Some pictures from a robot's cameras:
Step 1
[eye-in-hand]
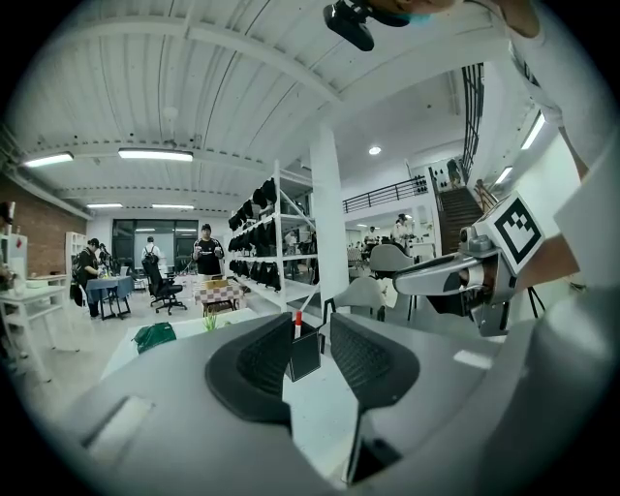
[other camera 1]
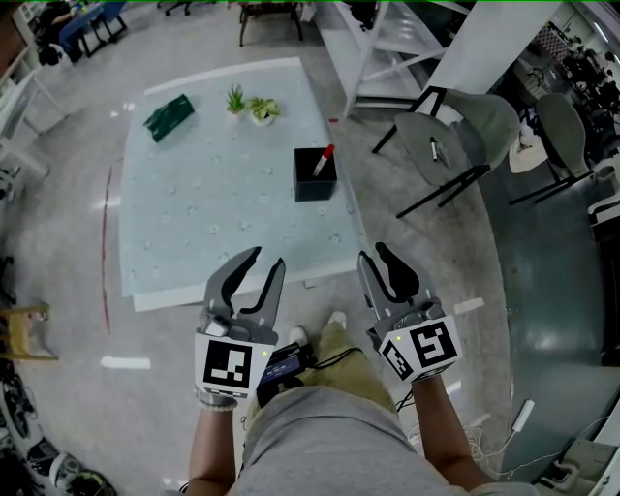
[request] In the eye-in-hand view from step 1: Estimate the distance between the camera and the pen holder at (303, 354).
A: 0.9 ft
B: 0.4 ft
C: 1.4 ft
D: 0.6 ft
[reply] A
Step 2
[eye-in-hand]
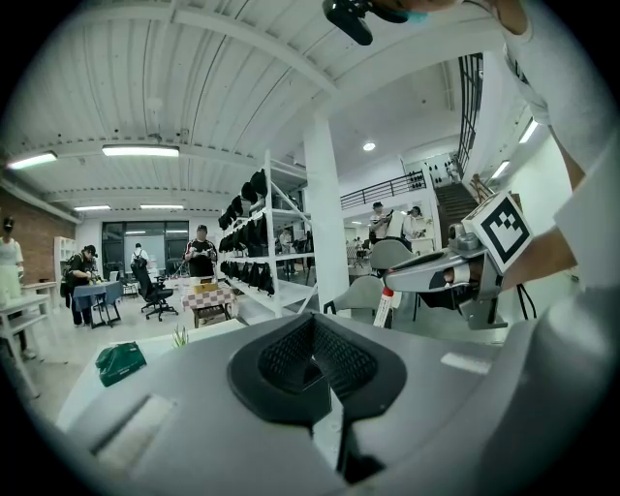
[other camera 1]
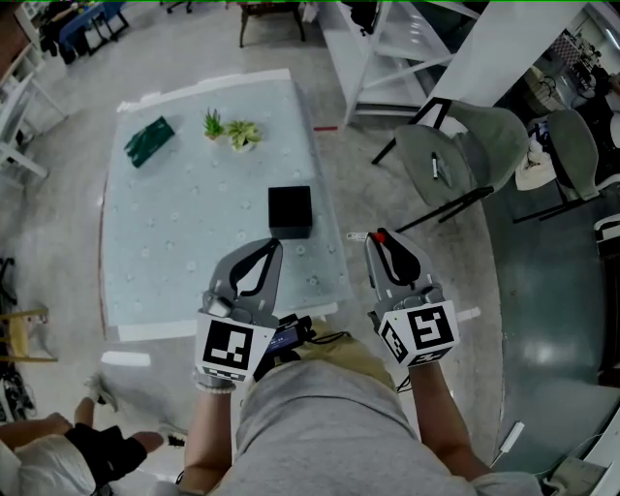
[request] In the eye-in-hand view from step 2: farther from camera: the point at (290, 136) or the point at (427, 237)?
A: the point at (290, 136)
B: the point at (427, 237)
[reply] B
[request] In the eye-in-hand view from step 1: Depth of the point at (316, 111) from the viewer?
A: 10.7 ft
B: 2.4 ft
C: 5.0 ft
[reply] C
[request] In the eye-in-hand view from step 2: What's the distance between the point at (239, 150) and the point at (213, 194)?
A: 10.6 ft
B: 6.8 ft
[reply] B
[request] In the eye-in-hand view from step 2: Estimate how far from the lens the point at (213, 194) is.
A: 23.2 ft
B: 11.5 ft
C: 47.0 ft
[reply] B
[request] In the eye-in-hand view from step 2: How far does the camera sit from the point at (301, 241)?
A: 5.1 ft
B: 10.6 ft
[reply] A
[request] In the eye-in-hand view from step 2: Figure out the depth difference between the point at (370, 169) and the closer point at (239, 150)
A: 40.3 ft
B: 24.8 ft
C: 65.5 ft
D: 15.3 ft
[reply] D
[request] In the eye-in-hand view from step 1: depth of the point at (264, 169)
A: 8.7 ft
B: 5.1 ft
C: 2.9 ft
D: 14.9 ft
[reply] A
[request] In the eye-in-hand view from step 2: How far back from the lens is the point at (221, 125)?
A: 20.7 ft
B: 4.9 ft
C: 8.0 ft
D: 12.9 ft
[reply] B
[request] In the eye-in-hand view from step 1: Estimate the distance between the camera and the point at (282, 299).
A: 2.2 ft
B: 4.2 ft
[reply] B
